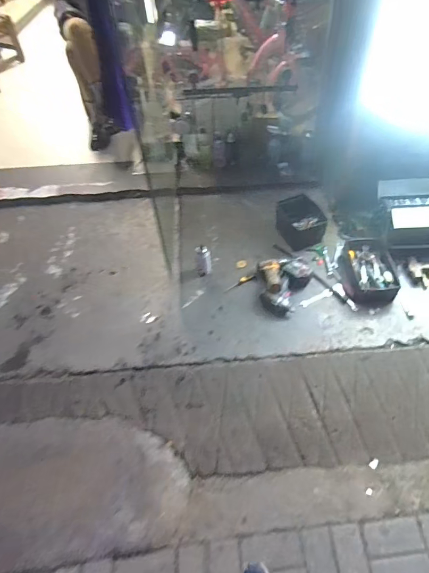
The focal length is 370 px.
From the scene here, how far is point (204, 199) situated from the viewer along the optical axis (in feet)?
6.395

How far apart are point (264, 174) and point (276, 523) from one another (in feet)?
5.386

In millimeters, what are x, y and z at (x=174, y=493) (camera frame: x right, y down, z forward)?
(-132, 711, 1282)

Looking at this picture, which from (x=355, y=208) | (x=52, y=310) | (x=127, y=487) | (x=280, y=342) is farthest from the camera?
(x=355, y=208)

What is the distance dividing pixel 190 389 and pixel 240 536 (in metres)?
0.502

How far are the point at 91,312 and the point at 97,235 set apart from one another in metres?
0.478

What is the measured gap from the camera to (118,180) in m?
2.085

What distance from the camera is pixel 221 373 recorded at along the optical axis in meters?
1.392

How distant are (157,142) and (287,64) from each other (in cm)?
86.9

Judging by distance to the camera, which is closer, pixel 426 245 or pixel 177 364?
pixel 177 364

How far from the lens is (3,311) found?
1.603m

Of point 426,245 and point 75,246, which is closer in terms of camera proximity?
point 426,245

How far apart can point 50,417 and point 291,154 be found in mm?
1789

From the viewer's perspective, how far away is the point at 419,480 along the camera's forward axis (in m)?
1.263

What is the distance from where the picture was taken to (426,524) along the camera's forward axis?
118.5 cm

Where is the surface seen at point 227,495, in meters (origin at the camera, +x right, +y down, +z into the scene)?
(0.052, 0.727, 1.285)

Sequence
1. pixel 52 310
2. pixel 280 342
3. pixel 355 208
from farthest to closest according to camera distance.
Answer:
pixel 355 208
pixel 52 310
pixel 280 342

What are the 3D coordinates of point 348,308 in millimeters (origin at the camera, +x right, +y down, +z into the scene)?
(574, 90, 1516)

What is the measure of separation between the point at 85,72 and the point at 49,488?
218.6 centimetres

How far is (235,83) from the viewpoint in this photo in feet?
6.658

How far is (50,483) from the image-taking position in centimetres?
128.0

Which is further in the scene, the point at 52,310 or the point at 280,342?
the point at 52,310

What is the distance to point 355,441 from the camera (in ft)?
4.394
